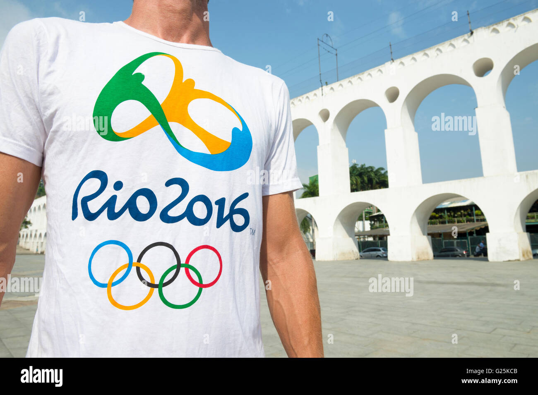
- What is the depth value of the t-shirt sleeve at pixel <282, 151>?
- About 82.6 cm
